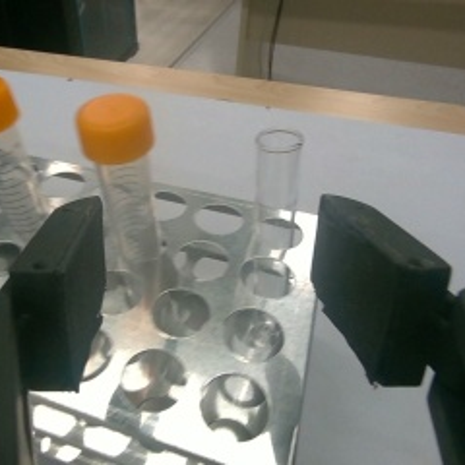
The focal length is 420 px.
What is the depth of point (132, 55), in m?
2.038
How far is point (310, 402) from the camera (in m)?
0.187
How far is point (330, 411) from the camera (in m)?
0.184
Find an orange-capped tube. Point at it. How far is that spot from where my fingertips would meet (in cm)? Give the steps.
Where the fingertips would meet: pixel (213, 256), depth ≈ 11.2 cm
Orange-capped tube: pixel (115, 132), depth ≈ 11.1 cm
Ahead = object depth − fingertip depth = 11.1 − 11.2 = -0.1 cm
Right of the fingertips ≈ -2.6 cm
Down from the fingertips ≈ -3.3 cm
Total distance = √(ahead² + right² + down²) = √((-0.1)² + (-2.6)² + (-3.3)²) = 4.2 cm
